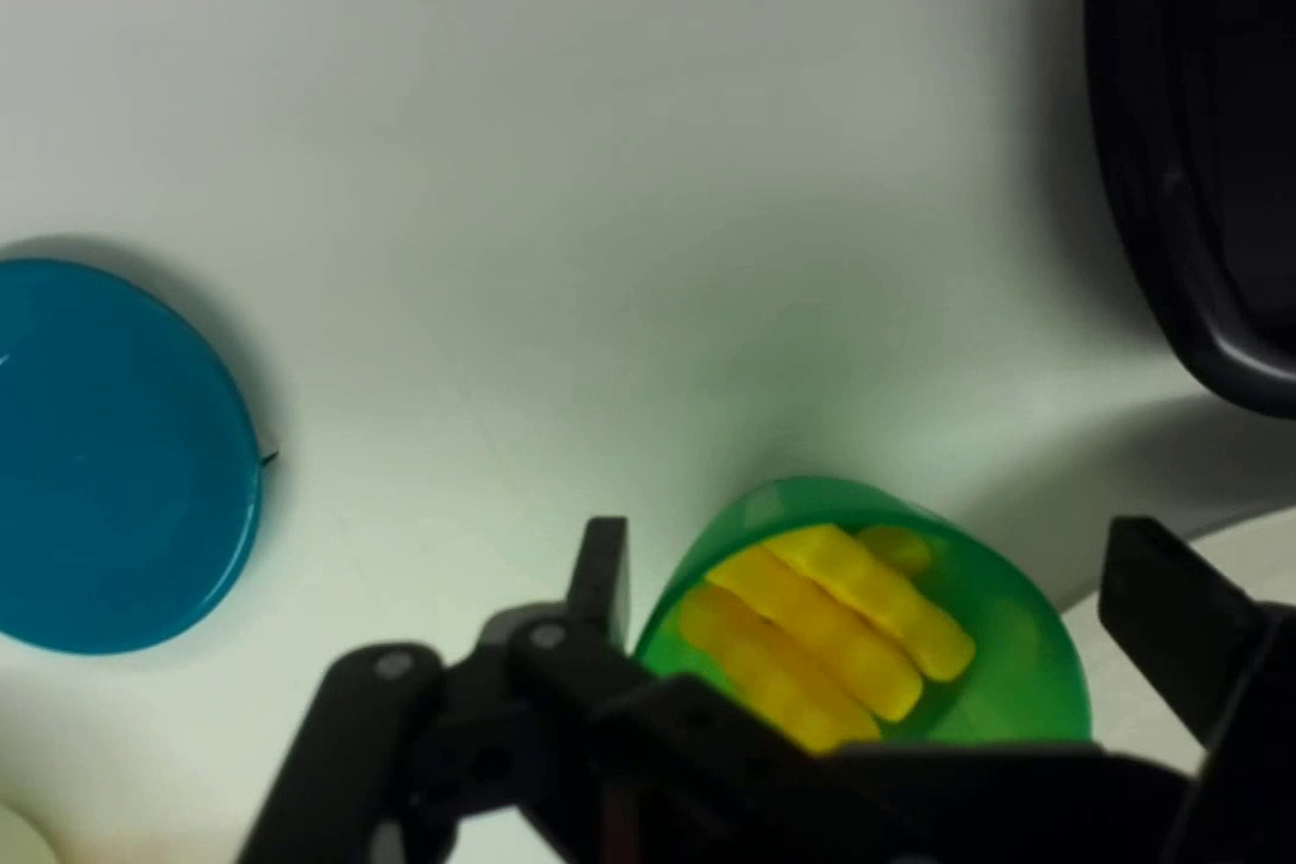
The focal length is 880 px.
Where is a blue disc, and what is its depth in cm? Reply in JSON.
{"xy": [88, 456], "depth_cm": 21.6}
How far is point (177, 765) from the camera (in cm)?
23.7
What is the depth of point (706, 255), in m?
0.207
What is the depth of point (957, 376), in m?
0.210
